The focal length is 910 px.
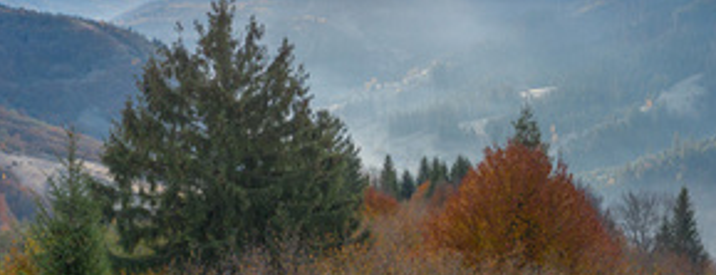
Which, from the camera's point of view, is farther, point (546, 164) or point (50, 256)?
point (546, 164)

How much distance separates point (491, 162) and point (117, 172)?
17940 mm

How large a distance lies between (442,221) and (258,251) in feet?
41.9

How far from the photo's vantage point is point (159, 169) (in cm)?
3761

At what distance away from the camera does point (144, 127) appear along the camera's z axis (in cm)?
3787

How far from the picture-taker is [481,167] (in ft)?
155

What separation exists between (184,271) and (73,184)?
6.68m

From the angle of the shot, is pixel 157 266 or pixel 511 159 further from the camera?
pixel 511 159

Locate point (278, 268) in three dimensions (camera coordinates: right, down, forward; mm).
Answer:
(-2946, 5107, 36170)

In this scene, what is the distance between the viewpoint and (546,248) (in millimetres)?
43372

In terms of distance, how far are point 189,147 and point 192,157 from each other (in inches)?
51.2

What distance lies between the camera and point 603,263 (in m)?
46.4

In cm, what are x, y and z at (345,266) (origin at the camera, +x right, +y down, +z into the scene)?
(-40, 509, 3631)

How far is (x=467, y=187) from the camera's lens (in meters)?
45.3

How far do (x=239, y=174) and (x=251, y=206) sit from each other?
4.98ft

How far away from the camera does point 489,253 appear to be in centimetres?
4192

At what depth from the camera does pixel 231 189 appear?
37.2 meters

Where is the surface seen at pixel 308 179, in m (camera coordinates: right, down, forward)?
(-1.97, 1.80, 39.41)

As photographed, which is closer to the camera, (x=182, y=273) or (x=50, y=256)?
(x=50, y=256)

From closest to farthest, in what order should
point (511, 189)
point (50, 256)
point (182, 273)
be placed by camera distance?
1. point (50, 256)
2. point (182, 273)
3. point (511, 189)

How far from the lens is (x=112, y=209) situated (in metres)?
37.5

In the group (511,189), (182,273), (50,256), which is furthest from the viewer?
(511,189)

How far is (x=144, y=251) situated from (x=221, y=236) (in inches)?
138
